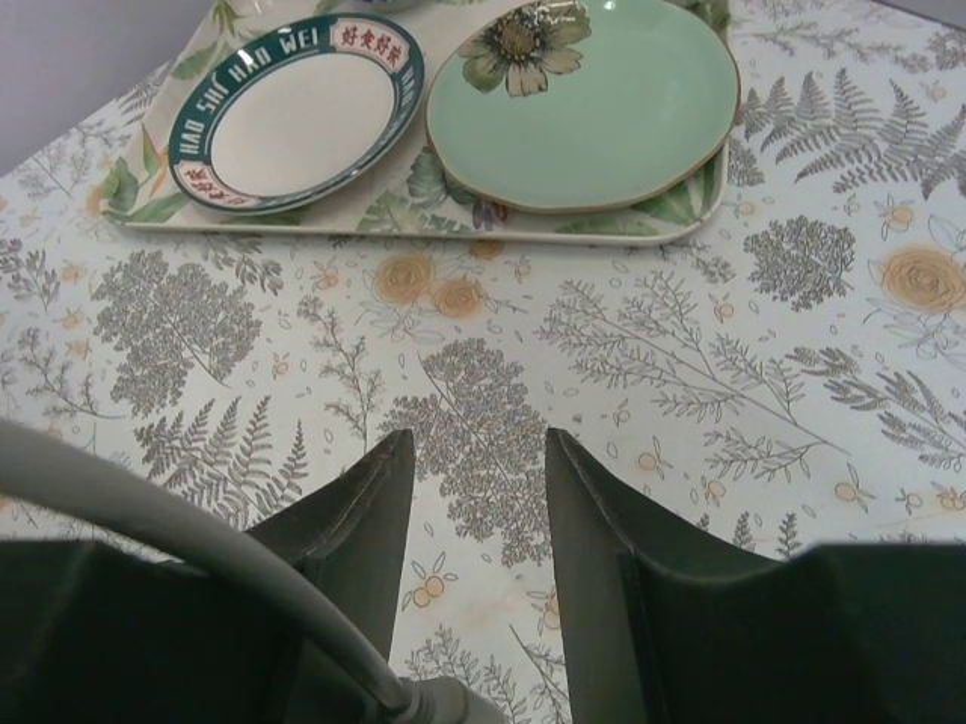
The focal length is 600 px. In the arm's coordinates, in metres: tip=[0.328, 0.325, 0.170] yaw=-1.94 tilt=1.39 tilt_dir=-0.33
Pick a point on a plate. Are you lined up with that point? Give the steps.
Plate: at (307, 104)
Spot straight below the gripper: (544, 566)
Gap right in the picture ≈ -0.162 m
Gap up in the picture ≈ 0.338 m
Picture right, in the arm's axes = (cos(yaw), sin(yaw)) = (cos(-1.94), sin(-1.94)) = (-0.361, -0.933)
Picture up, in the arm's axes = (-sin(yaw), cos(yaw)) = (0.933, -0.361)
Move = gap right × picture right + gap up × picture up = -0.162 × (-0.361, -0.933) + 0.338 × (0.933, -0.361) = (0.374, 0.029) m
New position = tip + move = (0.328, 0.325) + (0.374, 0.029) = (0.702, 0.354) m
Distance to move = √(0.374² + 0.029²) = 0.375 m
Lined up (within 0.02 m)? 0.375 ≥ 0.02, so no
